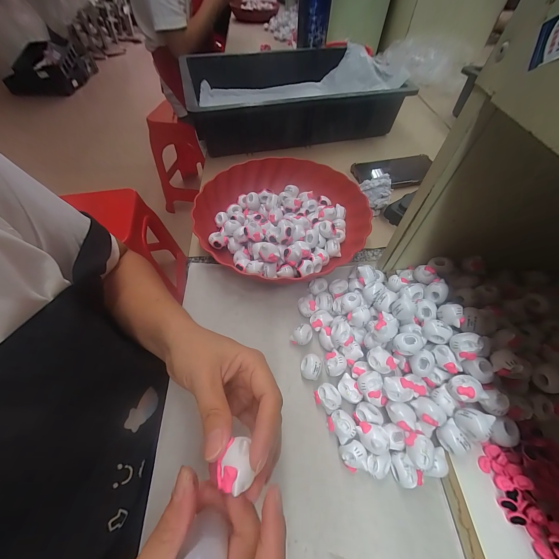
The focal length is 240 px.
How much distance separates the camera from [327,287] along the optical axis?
313mm

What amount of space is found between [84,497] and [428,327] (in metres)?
0.315

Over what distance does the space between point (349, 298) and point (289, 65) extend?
654 mm

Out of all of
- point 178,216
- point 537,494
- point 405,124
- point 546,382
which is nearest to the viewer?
point 537,494

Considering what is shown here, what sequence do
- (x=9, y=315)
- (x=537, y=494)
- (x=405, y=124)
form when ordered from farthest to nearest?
(x=405, y=124) → (x=537, y=494) → (x=9, y=315)

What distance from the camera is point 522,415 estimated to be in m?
0.213

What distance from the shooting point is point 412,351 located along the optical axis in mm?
223

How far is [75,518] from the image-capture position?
0.171 metres

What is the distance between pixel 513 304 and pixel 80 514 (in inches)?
16.85

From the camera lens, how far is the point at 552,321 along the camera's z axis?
10.50 inches

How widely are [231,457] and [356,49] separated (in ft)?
2.662

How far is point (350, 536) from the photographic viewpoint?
196 mm

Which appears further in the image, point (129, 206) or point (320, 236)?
point (129, 206)

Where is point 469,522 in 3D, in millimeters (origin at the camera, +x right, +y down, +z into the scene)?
(148, 189, 190)

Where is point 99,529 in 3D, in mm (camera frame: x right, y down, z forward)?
(-131, 182, 177)

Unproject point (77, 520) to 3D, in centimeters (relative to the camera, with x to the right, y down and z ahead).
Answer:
(-14.2, 17.0, 17.1)

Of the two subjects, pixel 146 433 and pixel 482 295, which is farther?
pixel 482 295

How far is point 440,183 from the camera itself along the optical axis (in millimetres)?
215

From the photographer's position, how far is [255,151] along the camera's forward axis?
499 mm

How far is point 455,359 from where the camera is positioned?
0.731 ft

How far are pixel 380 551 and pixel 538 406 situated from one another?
185mm

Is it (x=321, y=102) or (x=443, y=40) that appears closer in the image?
(x=321, y=102)

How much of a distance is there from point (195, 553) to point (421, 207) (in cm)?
29.5
